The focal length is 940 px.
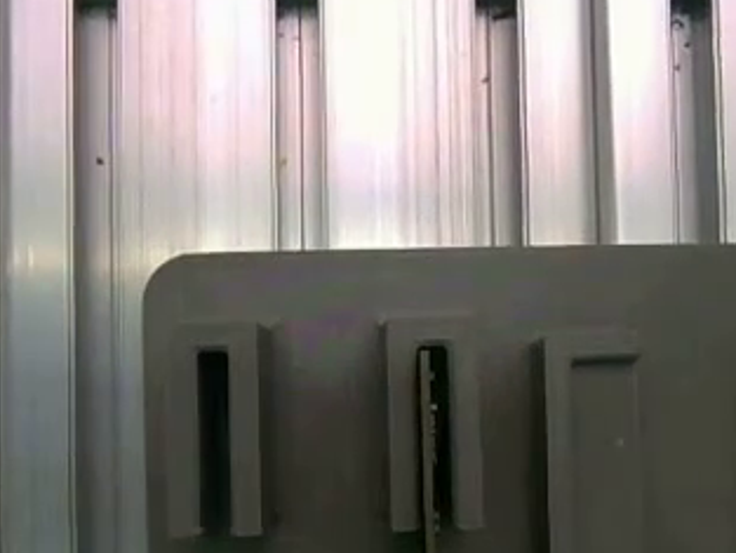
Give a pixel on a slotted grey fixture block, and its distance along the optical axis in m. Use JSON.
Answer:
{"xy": [438, 431], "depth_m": 0.155}

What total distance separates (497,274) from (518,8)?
57 millimetres

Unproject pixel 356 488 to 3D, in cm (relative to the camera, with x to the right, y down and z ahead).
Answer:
(-0.2, 3.9, 17.1)

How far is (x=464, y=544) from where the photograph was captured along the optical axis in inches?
6.68

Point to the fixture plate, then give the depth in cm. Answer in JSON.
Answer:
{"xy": [704, 483], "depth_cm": 17.2}

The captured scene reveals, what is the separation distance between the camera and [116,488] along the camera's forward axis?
181mm

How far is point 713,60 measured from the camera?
0.629ft

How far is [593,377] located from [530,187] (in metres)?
0.042

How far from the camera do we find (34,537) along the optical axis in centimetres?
17.8

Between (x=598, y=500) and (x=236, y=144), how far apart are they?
9.7 cm

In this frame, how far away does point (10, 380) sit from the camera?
7.18 inches

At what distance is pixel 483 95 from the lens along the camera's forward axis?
0.191m

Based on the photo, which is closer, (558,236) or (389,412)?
(389,412)

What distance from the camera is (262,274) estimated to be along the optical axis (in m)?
0.176

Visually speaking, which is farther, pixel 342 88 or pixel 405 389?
pixel 342 88

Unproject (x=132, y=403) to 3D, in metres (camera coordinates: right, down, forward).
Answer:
(-0.046, 0.025, 0.183)

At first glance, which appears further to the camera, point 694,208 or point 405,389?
point 694,208

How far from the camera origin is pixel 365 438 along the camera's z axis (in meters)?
0.172

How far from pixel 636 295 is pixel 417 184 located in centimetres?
4.8
